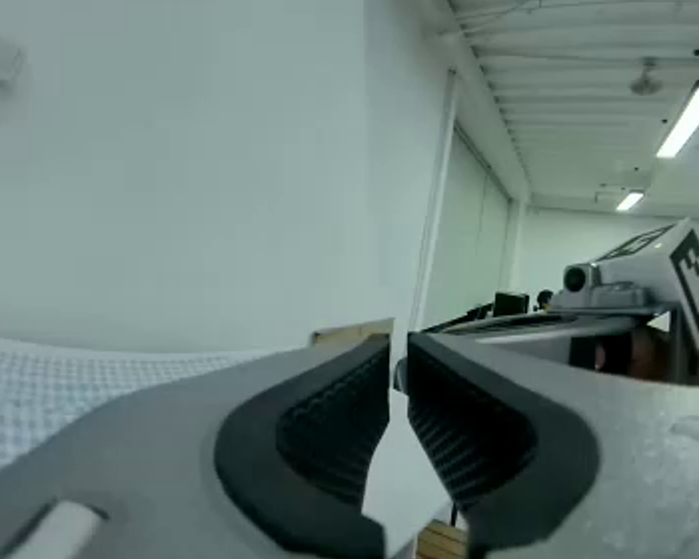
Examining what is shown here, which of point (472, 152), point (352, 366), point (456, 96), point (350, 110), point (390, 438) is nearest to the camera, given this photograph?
point (352, 366)

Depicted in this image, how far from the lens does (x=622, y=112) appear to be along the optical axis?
1803 mm

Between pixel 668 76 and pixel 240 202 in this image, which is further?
pixel 668 76

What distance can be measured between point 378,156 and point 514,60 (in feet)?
5.26

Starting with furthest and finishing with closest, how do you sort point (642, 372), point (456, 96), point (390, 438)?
1. point (456, 96)
2. point (390, 438)
3. point (642, 372)

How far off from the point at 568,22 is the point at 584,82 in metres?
0.73

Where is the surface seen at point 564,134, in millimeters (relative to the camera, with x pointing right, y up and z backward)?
(2390, 1506, -2547)

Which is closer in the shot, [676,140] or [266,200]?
[266,200]

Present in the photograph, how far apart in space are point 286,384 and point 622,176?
5.08 metres

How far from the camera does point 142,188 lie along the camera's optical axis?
653mm

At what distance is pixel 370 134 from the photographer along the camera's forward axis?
1.25 metres

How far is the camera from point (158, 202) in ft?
2.28

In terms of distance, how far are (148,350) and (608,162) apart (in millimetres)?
4626

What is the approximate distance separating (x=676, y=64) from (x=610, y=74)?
0.53m

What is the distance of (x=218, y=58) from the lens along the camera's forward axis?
0.67m

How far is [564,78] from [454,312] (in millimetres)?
2542

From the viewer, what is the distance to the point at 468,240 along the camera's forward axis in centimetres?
321.9

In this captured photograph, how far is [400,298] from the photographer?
1746 millimetres

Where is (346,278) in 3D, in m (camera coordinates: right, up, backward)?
(-0.014, 0.004, -1.340)

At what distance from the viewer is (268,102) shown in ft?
2.74

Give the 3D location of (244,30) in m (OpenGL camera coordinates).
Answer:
(-0.347, 0.695, -0.684)

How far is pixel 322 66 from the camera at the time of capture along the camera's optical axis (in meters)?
0.94

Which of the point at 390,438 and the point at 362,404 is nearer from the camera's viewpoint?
the point at 362,404
